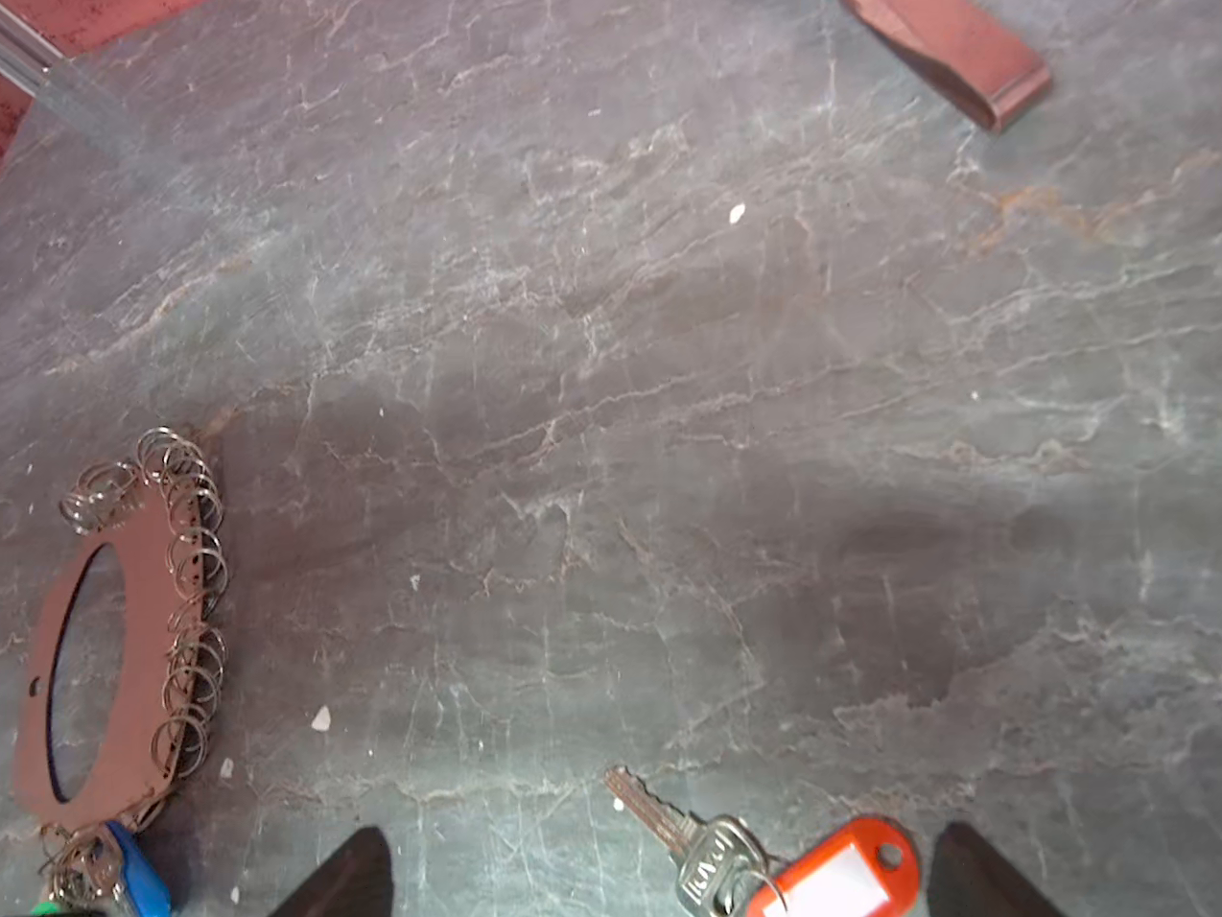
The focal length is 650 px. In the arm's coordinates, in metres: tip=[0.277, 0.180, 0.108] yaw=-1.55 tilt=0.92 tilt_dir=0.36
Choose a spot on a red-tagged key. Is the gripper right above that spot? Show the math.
Red-tagged key: at (845, 889)
Where the gripper would land: (788, 821)
Error right in the picture ~ 0.014 m
Error up in the picture ~ -0.014 m
Picture right, in the arm's axes = (cos(yaw), sin(yaw)) = (cos(-1.55), sin(-1.55)) = (0.021, -1.000)
Picture up, in the arm's axes = (-sin(yaw), cos(yaw)) = (1.000, 0.021)
Move = error right * picture right + error up * picture up = 0.014 * (0.021, -1.000) + (-0.014) * (1.000, 0.021) = (-0.014, -0.014) m
Goal = tip + move = (0.277, 0.180) + (-0.014, -0.014) = (0.263, 0.166) m
Length of the move = sqrt((-0.014)**2 + (-0.014)**2) = 0.01980 m
Lined up (within 0.02 m)? 0.01980 < 0.02, so yes
